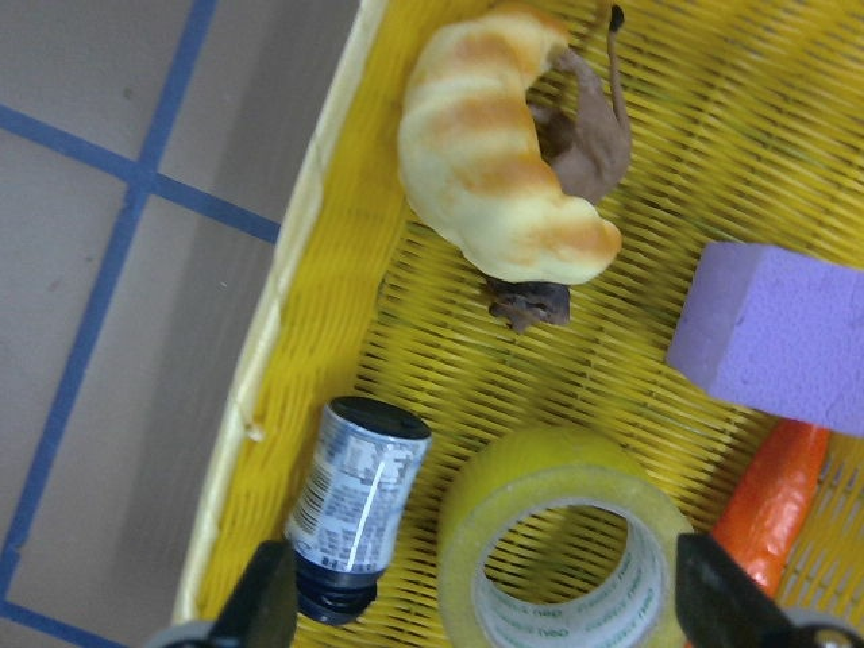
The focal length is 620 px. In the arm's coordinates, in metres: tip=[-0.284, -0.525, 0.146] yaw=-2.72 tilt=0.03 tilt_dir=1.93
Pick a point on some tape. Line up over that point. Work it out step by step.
Tape: pixel (535, 471)
Spot straight below the gripper: (461, 411)
Offset right in the image ≈ 0.027 m
Offset up in the image ≈ -0.012 m
Image right, in the arm's axes = (cos(yaw), sin(yaw)) = (cos(-2.72), sin(-2.72)) = (-0.912, -0.409)
Image up, in the arm's axes = (-sin(yaw), cos(yaw)) = (0.409, -0.912)
Move = offset right × image right + offset up × image up = 0.027 × (-0.912, -0.409) + (-0.012) × (0.409, -0.912) = (-0.030, 0.000) m
Target = tip + move = (-0.284, -0.525) + (-0.030, 0.000) = (-0.314, -0.525) m
Length of the move = √((-0.030)² + 0.000²) = 0.030 m
Lined up to begin with (within 0.02 m)? 0.030 ≥ 0.02, so no
